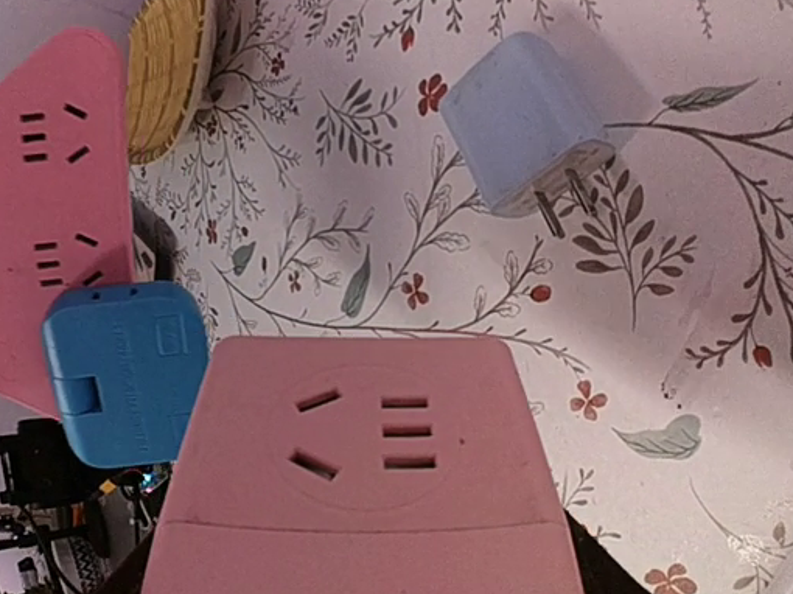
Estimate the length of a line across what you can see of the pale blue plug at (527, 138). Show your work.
True size ~ 4.8 cm
Edge pixels: (477, 63), (564, 193)
Size in the image = sqrt((564 - 477)**2 + (193 - 63)**2) = 156 px
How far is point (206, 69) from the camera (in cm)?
31.5
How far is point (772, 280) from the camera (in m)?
0.110
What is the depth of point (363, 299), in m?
0.237
